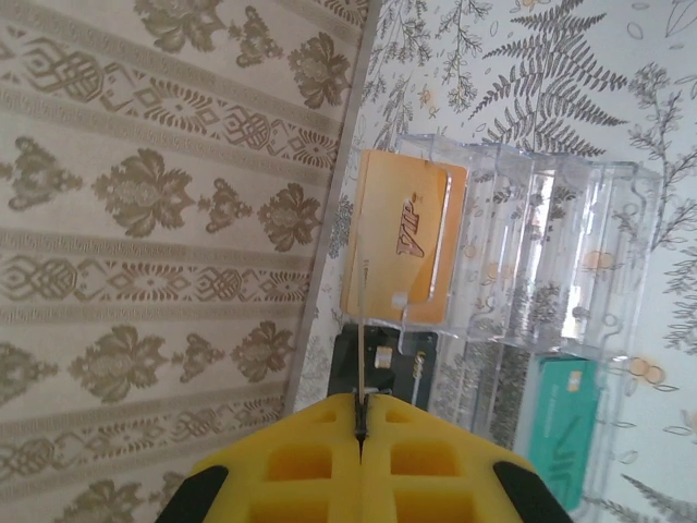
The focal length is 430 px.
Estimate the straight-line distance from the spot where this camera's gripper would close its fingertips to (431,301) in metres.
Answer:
0.136

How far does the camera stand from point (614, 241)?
0.235 meters

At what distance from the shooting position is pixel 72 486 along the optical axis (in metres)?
0.348

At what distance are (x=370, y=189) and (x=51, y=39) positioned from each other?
234mm

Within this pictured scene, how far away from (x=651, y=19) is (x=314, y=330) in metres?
0.339

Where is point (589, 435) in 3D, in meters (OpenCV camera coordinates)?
(0.130, 0.094, 0.229)

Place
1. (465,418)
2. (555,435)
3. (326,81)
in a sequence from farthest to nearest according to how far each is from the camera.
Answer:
(326,81) → (465,418) → (555,435)

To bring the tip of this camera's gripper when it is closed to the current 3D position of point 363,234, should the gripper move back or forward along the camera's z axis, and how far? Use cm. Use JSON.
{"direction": "forward", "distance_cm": 12.1}

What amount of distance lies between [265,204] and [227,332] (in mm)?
128

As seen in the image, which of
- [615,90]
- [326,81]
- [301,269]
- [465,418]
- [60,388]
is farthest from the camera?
[301,269]

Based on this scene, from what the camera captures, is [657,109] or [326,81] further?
[326,81]

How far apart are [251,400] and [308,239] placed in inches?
7.13

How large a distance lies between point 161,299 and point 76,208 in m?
0.097

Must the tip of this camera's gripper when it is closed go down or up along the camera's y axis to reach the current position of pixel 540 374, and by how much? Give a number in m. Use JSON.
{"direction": "down", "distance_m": 0.021}

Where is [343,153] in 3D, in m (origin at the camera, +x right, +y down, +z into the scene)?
(-0.009, -0.108, 0.421)

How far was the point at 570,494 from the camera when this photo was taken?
0.229 meters

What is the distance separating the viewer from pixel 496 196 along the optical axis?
288 millimetres

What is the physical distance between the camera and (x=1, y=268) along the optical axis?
0.282 metres

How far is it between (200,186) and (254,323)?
145 millimetres

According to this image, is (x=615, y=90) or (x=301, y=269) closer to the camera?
(x=615, y=90)

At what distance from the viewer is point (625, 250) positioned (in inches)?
9.08

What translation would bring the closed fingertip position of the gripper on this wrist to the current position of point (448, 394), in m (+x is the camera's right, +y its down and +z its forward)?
(0.067, 0.061, 0.211)

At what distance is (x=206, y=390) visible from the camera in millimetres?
408

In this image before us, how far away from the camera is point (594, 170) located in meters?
0.245

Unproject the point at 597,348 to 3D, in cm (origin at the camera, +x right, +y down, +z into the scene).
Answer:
(13.8, 4.8, 23.8)

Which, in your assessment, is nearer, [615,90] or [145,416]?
[615,90]

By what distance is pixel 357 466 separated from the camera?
0.207 feet
